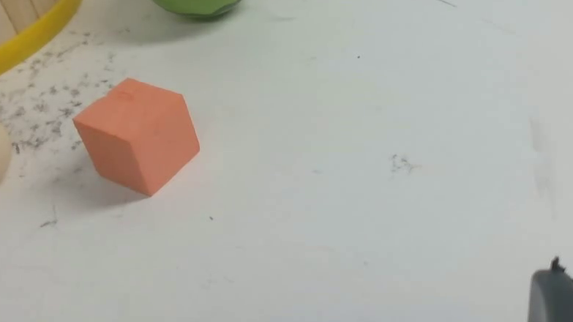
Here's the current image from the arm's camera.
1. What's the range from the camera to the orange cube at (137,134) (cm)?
The estimated depth of the orange cube at (137,134) from the camera is 29.1 centimeters.
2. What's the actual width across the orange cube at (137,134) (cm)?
The width of the orange cube at (137,134) is 5.5 centimeters.
